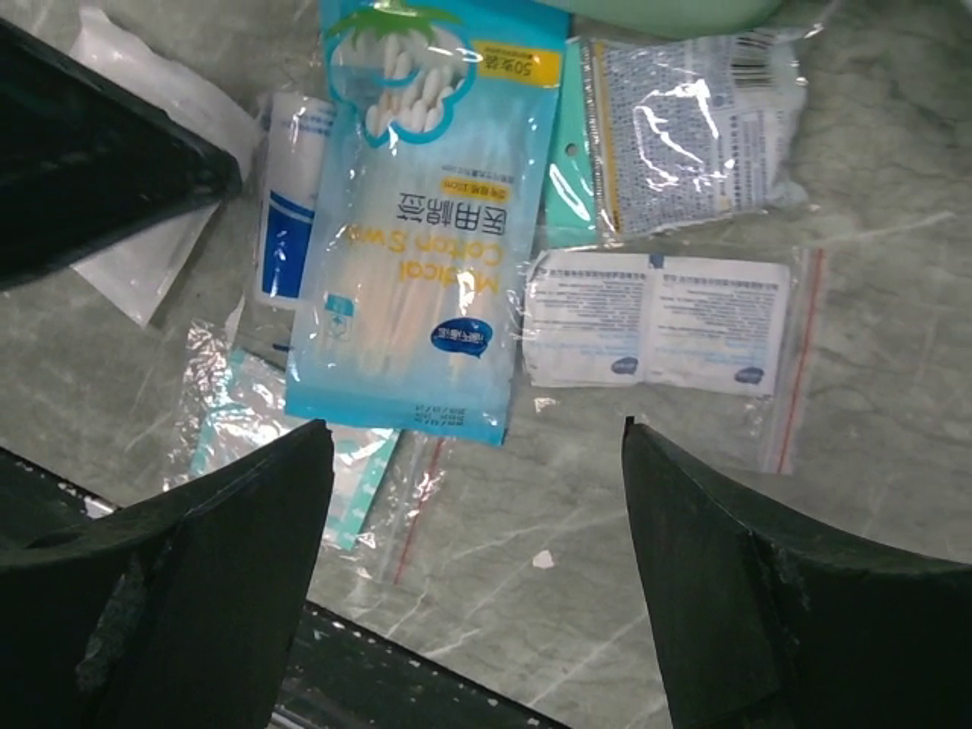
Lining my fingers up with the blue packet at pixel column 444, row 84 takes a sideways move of 1.6 centimetres left.
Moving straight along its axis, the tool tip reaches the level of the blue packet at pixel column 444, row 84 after 14.1 centimetres.
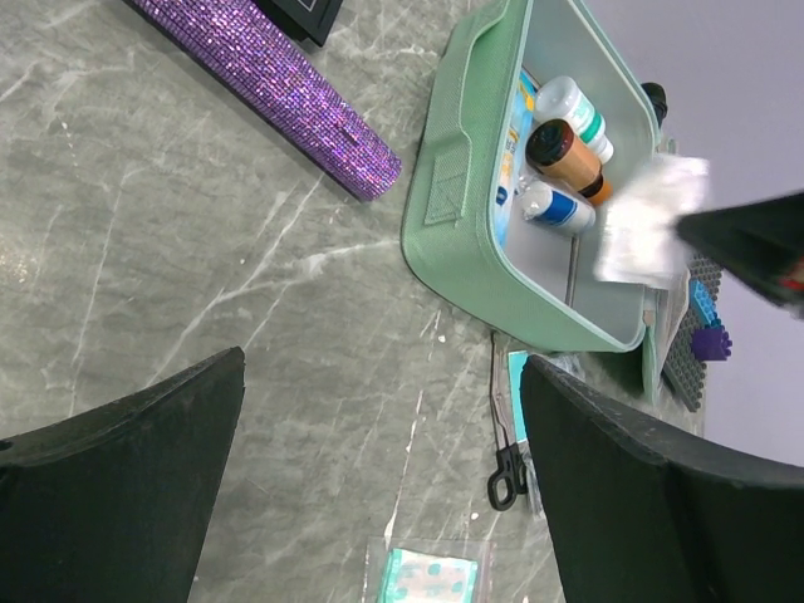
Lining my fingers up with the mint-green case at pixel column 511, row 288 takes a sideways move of 7.7 centimetres right.
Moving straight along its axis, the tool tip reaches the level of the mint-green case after 13.2 centimetres.
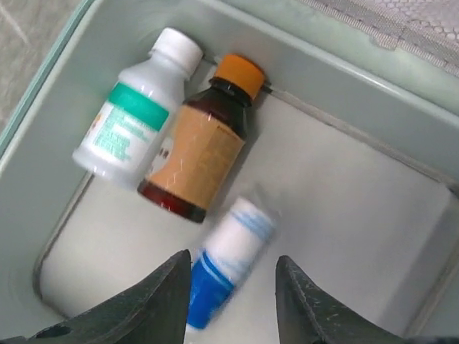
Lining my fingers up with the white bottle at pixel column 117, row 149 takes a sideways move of 7.3 centimetres left.
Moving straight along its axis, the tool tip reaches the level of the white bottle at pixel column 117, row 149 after 9.5 centimetres.
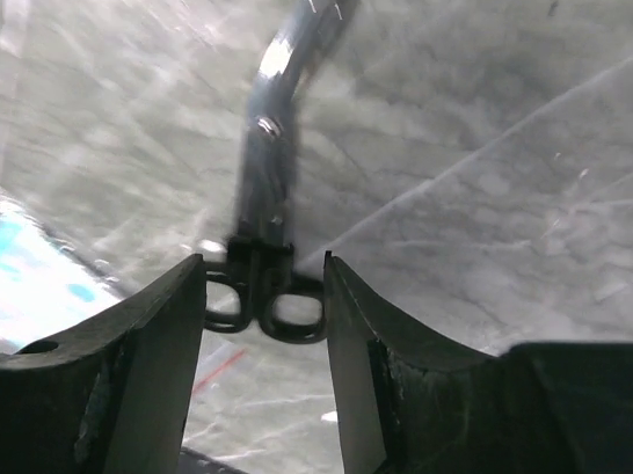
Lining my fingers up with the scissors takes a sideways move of 0.3 centimetres left.
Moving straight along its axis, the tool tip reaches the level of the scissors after 0.9 centimetres.
